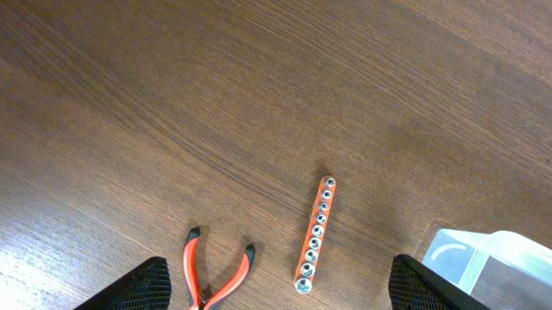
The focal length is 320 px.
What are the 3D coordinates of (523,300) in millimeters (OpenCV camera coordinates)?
(270, 159, 339)

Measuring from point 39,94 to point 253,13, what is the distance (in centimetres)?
25.0

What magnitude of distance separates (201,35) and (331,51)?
0.146 m

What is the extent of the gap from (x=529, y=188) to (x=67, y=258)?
50.7 cm

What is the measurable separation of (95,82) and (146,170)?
4.43 inches

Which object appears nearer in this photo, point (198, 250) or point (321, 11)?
point (198, 250)

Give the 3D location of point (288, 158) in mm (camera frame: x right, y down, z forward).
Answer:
(14, 4, 349)

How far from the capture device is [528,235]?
0.346 meters

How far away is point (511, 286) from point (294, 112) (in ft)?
0.998

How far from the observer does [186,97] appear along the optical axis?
0.354m

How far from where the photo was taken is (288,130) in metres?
0.352

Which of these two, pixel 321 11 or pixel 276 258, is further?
pixel 321 11

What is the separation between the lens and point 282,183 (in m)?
0.347

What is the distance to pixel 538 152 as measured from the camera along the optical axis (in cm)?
35.5

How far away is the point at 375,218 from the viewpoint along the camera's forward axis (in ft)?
1.131

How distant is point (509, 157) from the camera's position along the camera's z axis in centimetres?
35.4

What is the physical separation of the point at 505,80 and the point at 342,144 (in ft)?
0.675

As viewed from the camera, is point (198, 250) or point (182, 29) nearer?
point (198, 250)

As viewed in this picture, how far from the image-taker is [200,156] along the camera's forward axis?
1.141 feet

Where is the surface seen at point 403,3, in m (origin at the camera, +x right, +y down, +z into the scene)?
(0.148, -0.175, 0.369)

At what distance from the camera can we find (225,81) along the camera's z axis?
356mm
